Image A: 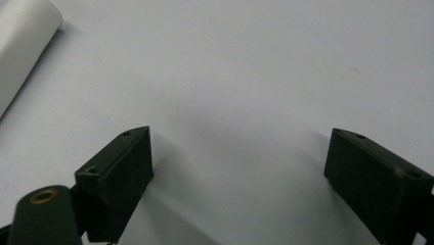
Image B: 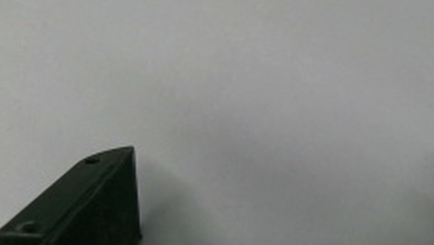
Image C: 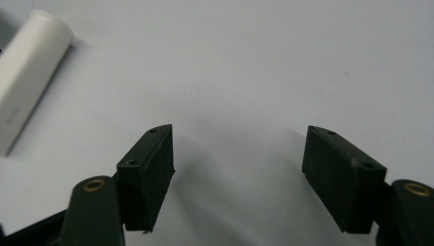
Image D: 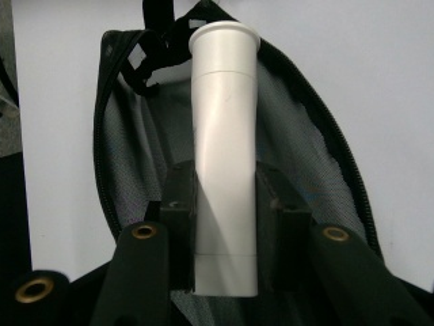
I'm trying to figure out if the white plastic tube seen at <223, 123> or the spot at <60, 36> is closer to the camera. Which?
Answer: The white plastic tube seen at <223, 123> is closer to the camera.
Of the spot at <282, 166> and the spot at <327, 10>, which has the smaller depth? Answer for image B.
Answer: The spot at <282, 166>, it seems.
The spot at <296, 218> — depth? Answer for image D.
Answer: Approximately 7.3 cm.
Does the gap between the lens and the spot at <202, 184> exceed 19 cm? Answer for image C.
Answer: No.
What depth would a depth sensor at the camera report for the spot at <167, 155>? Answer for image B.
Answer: Depth: 11.4 cm.
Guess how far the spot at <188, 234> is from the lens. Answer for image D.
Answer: Around 7.4 cm.
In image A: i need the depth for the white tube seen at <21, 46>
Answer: Estimated at 11.7 cm.
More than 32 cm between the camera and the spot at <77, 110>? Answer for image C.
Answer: No.
